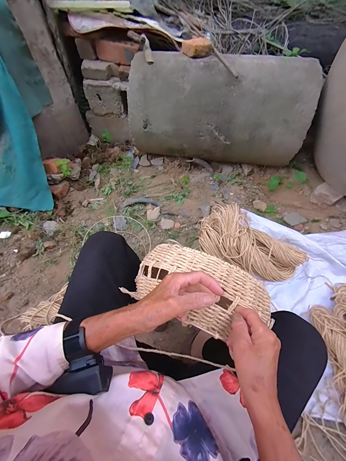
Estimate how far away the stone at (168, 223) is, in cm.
104.7
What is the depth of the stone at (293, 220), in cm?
108.4
